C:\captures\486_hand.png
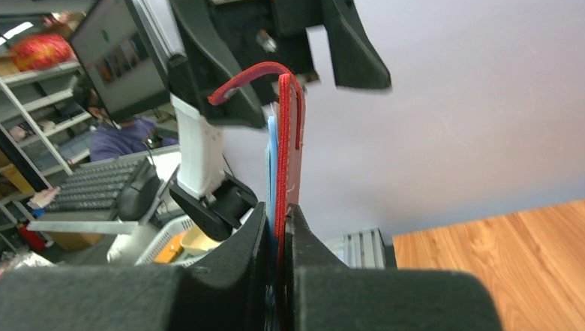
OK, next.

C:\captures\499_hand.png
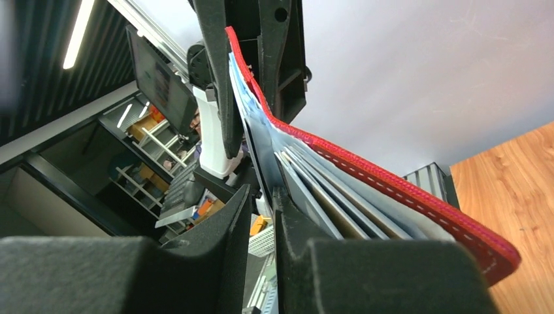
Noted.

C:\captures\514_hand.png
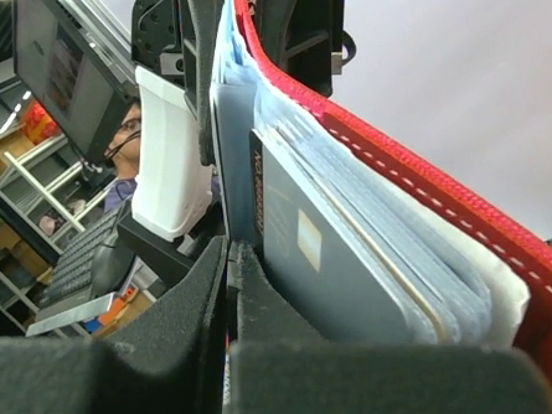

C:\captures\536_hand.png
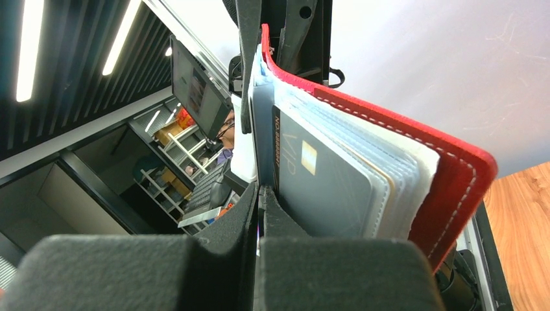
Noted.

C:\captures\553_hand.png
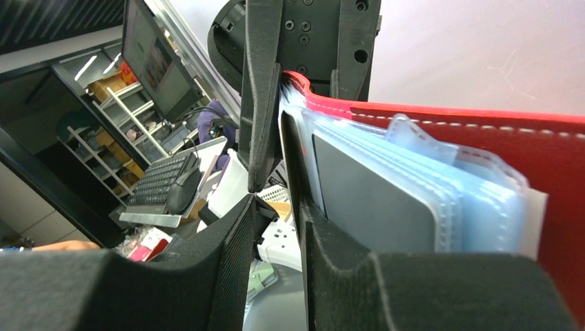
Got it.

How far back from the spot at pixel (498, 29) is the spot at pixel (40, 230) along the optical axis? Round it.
Approx. 2.96 metres.

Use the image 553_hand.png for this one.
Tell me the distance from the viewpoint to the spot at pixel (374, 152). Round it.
Approx. 0.09 metres.

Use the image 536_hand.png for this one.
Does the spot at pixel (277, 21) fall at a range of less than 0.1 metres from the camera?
No.

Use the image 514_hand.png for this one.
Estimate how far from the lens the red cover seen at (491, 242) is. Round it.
Approx. 0.08 metres.

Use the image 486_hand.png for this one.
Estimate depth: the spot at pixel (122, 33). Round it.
Approx. 0.55 metres.

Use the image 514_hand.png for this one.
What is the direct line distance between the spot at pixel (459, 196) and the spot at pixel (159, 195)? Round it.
Approx. 0.39 metres.

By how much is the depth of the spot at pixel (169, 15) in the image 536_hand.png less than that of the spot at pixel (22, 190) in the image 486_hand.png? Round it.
3.12 metres.

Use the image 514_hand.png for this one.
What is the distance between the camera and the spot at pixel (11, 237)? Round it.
Approx. 4.37 metres.

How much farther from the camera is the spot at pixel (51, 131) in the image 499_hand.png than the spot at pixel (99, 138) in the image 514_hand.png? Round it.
2.90 metres.

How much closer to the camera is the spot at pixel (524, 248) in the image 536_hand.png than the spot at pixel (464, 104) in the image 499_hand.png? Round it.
0.14 metres.

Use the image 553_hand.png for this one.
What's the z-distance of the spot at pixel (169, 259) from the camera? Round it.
Approx. 0.07 metres.

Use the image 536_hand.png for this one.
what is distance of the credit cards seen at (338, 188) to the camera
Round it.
Approx. 0.09 metres.

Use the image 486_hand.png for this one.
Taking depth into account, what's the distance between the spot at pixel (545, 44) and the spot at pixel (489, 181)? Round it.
Approx. 0.28 metres.

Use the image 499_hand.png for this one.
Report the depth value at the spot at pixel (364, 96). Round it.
Approx. 0.63 metres.

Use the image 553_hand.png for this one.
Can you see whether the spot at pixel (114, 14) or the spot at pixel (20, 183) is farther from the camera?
The spot at pixel (114, 14).

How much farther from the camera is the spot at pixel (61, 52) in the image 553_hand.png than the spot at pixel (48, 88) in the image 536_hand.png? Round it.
0.89 metres.

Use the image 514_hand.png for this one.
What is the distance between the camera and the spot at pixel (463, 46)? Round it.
Approx. 0.61 metres.

